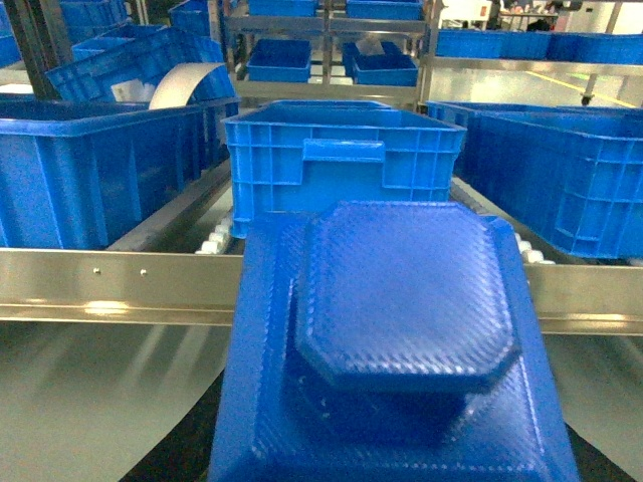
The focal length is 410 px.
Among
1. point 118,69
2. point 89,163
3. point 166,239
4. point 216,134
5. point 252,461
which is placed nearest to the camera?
point 252,461

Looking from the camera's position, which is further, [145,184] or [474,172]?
[474,172]

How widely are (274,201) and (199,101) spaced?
1.677 ft

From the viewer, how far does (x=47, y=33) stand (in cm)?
99.9

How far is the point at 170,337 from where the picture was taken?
2.965 ft

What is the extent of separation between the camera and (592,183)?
51.7 centimetres

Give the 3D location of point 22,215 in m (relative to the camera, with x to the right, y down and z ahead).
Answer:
(-0.356, -0.042, 0.470)

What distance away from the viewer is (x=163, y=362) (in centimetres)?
84.4

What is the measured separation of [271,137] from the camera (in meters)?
0.511

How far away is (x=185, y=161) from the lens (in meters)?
0.808

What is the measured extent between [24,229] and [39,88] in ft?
2.468

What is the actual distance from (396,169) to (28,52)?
1001 mm

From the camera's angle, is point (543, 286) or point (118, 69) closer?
point (543, 286)

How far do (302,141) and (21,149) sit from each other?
0.307m

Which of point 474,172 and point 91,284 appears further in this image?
point 474,172

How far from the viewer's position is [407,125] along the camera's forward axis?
0.824 metres

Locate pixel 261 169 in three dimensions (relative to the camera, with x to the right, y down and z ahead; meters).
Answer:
(-0.089, -0.107, 0.530)

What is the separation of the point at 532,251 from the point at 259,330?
1.944 feet

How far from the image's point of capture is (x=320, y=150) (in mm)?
505

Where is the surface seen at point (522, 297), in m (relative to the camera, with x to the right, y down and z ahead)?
(0.032, 0.008, 0.066)

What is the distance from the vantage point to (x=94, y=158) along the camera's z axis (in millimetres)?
475

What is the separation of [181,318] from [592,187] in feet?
1.815

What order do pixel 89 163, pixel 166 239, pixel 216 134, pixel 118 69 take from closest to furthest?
pixel 89 163
pixel 166 239
pixel 118 69
pixel 216 134
